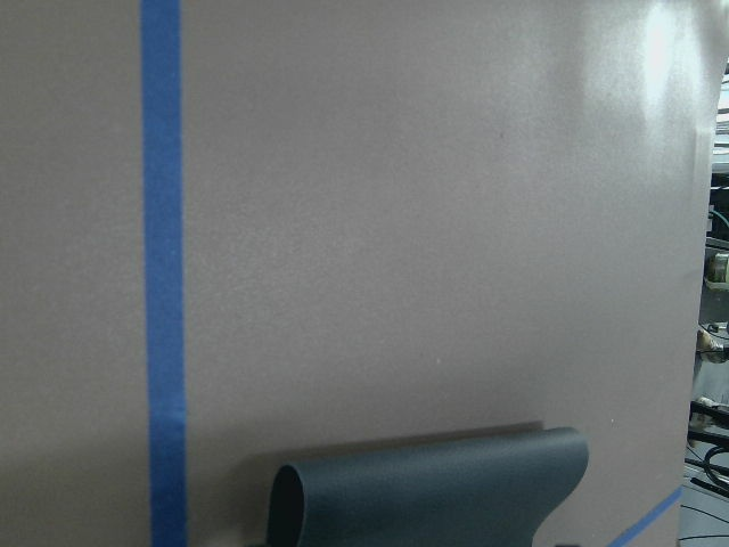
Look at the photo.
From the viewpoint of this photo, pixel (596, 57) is 28.4cm away.
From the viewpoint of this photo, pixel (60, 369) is 13.1cm away.
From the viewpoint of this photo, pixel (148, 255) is 14.3cm away.
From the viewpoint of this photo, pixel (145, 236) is 14.2cm away.
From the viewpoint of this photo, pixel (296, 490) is 17.0cm away.
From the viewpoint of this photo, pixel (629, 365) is 35.1cm away.
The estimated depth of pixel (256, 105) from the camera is 15.9cm.
